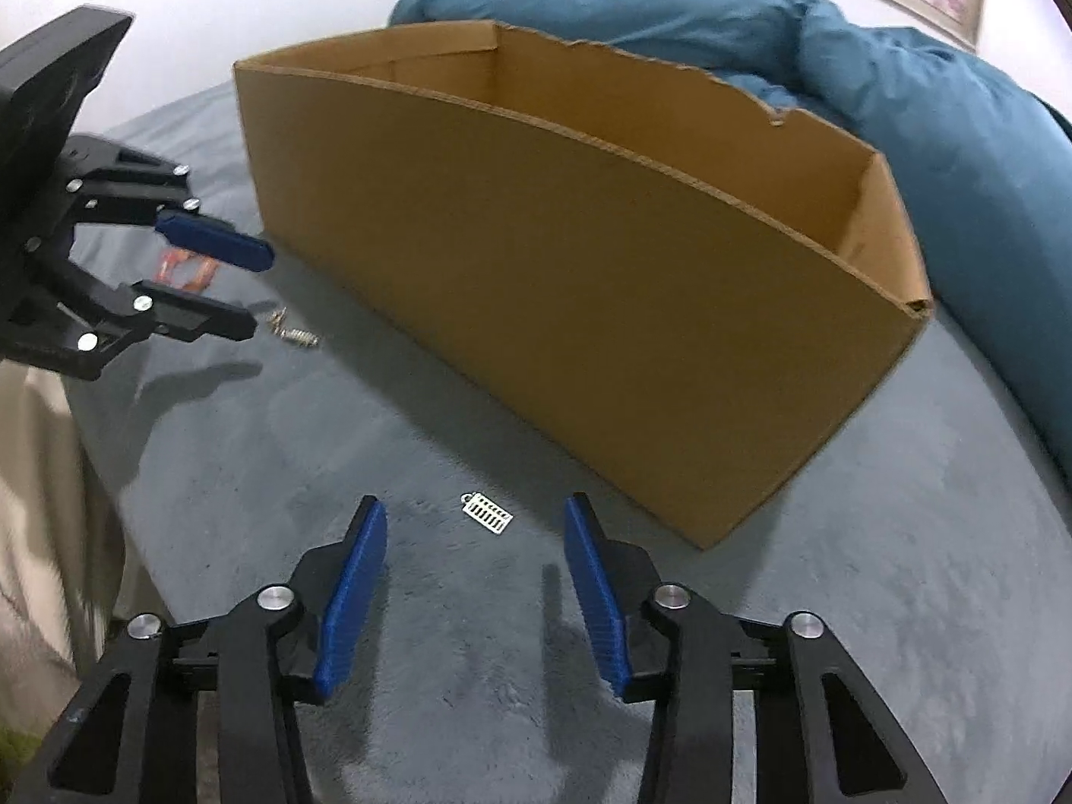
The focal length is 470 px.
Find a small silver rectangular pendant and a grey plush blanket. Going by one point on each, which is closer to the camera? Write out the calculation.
Small silver rectangular pendant: pixel (488, 511), depth ~ 15.1 cm
Grey plush blanket: pixel (466, 692), depth ~ 11.3 cm
Depths: 11.3 < 15.1
Closer: grey plush blanket
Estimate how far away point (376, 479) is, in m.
0.16
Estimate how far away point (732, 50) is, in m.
0.44
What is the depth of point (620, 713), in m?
0.11
